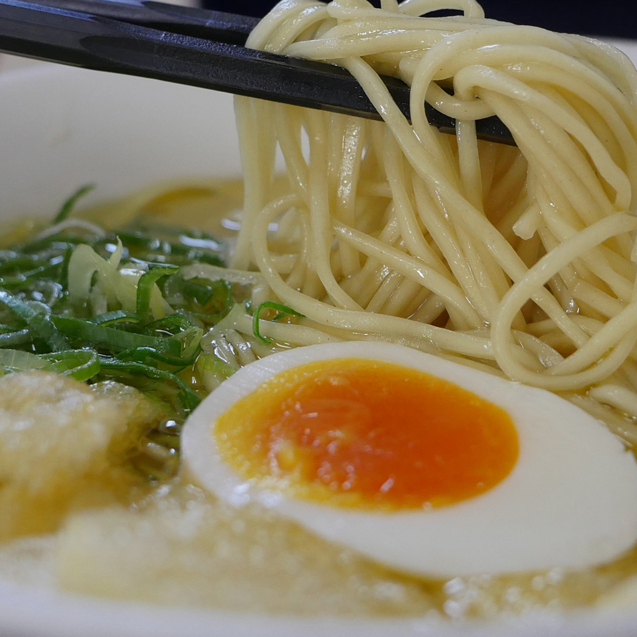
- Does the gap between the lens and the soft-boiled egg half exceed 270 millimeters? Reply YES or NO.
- NO
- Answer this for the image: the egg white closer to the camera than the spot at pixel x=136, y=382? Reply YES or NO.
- YES
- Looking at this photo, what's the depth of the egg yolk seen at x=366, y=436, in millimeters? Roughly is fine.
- 146 millimeters
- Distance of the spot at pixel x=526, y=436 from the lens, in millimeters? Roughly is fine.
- 151 millimeters
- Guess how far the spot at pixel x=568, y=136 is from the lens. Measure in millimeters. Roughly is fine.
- 168 millimeters
